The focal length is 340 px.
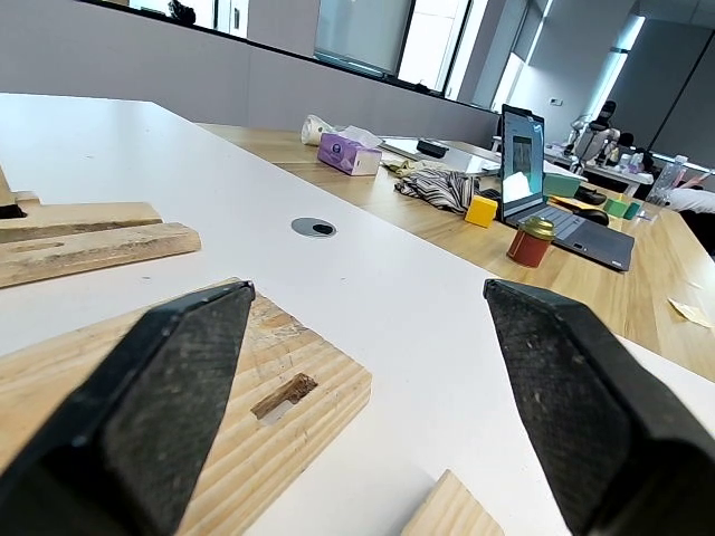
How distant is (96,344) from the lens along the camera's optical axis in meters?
0.190

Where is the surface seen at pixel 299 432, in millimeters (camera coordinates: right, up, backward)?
(-33, -79, -175)

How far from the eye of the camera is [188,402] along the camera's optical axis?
68 millimetres

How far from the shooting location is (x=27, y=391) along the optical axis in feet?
0.518

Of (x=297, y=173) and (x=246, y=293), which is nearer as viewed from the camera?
(x=246, y=293)

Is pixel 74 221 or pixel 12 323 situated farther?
pixel 74 221

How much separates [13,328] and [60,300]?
0.116ft

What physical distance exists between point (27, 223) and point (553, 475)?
16.04 inches

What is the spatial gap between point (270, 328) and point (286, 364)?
0.118 feet

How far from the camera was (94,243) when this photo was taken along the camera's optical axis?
28.9 centimetres

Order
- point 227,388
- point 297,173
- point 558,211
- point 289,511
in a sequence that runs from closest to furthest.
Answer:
1. point 227,388
2. point 289,511
3. point 297,173
4. point 558,211

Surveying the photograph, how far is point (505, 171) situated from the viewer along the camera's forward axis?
28.82 inches

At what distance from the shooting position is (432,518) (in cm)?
16.8

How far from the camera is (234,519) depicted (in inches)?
5.46

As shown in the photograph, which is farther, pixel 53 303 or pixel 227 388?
pixel 53 303

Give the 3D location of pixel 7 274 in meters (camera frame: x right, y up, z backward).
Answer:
(-0.263, 0.004, -0.247)

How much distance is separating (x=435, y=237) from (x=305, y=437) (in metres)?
0.448

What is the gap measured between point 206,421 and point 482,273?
43.1 cm

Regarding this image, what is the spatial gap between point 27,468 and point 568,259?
0.702m

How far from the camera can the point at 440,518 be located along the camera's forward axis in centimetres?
16.9

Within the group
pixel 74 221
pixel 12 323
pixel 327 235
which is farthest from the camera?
pixel 327 235

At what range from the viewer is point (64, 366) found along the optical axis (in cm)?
17.3

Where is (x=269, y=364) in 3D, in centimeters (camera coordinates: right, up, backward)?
(-5.7, -5.1, -20.5)
